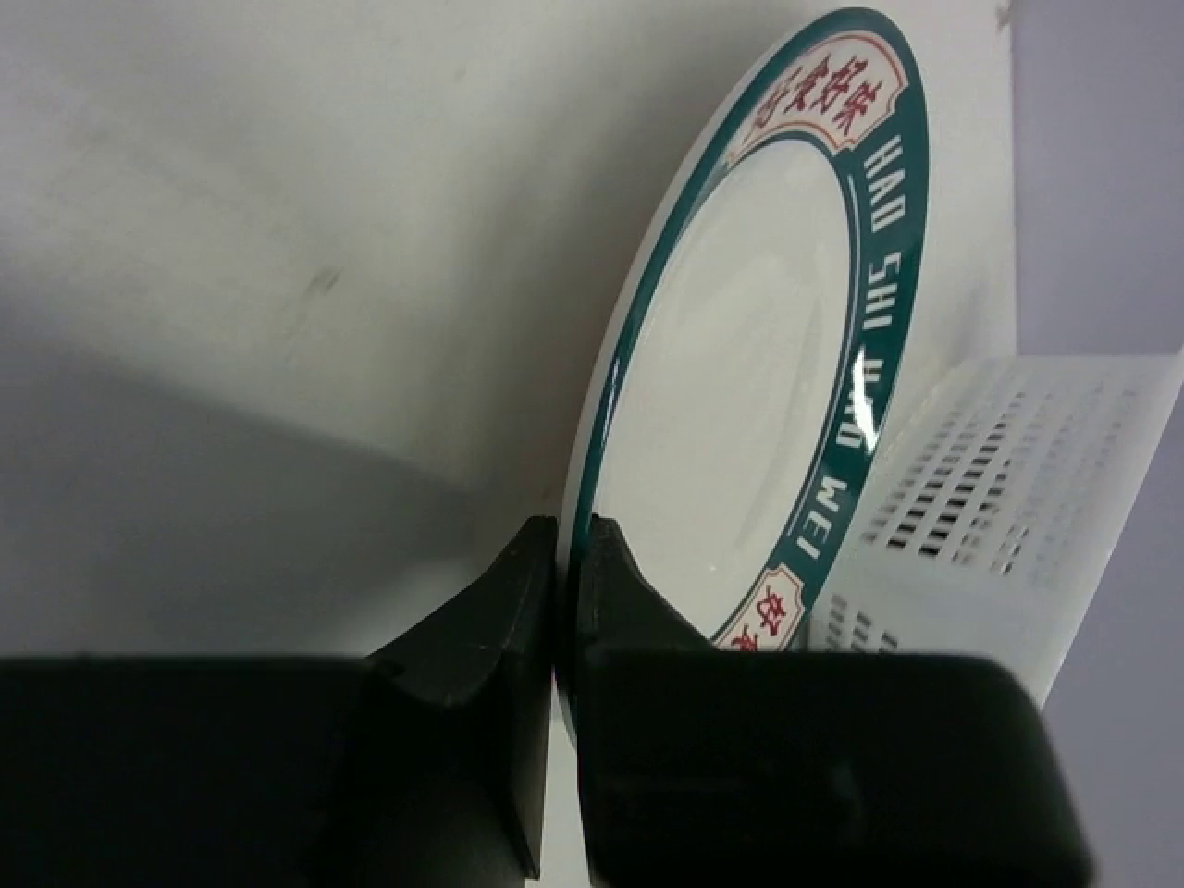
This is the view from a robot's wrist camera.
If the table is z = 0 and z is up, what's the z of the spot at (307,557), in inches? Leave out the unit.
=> 0
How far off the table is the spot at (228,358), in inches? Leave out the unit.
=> 0
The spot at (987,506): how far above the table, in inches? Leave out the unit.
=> 2
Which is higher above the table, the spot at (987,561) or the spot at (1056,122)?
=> spot at (987,561)
